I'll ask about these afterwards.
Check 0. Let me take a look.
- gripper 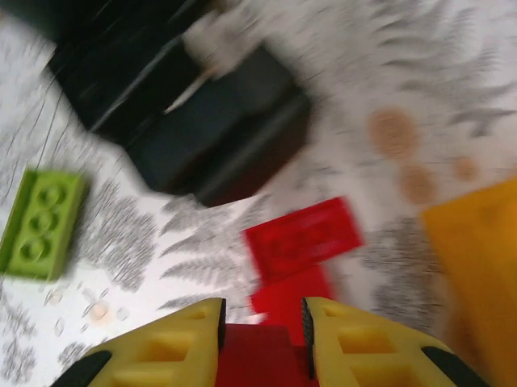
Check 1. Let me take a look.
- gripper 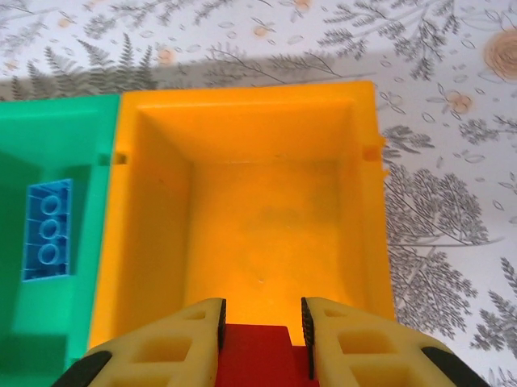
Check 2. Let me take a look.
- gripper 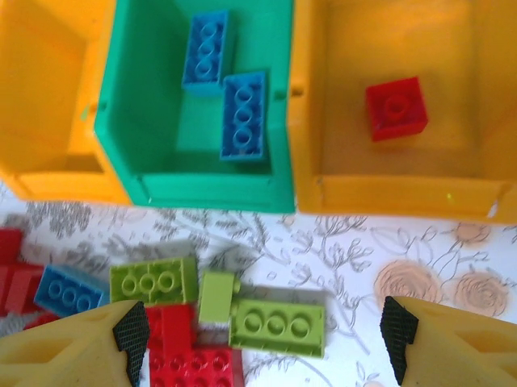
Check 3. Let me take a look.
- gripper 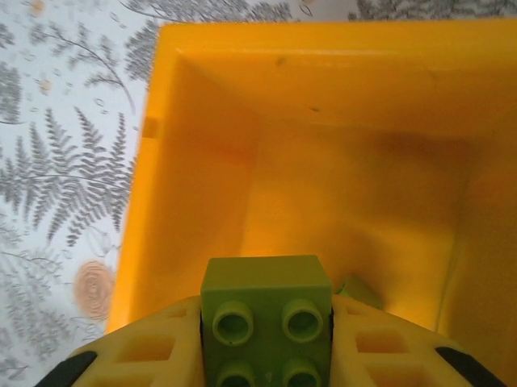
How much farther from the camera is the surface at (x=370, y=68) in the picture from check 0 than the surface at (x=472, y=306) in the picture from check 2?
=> 4.9 cm.
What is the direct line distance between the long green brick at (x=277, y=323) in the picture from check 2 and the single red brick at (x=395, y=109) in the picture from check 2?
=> 16.0 cm.
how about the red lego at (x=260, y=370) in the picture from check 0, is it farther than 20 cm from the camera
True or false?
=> False.
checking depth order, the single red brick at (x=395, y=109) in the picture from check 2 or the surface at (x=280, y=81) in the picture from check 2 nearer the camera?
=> The surface at (x=280, y=81) in the picture from check 2.
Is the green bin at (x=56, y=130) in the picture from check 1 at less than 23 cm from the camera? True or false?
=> True.
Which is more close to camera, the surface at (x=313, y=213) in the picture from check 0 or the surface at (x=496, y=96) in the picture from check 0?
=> The surface at (x=313, y=213) in the picture from check 0.
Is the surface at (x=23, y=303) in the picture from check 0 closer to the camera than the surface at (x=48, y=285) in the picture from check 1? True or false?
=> True.
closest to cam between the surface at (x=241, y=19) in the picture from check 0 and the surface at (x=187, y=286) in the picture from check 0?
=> The surface at (x=187, y=286) in the picture from check 0.
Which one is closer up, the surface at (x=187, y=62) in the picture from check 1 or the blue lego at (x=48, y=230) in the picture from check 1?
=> The blue lego at (x=48, y=230) in the picture from check 1.
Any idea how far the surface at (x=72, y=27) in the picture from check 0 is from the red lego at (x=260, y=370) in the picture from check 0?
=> 10.9 cm.
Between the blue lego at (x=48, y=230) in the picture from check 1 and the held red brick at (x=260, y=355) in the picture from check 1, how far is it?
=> 18.9 cm.
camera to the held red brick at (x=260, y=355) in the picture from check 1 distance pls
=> 7.9 cm.
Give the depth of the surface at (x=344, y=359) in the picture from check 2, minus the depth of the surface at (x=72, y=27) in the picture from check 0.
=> 11.1 cm.
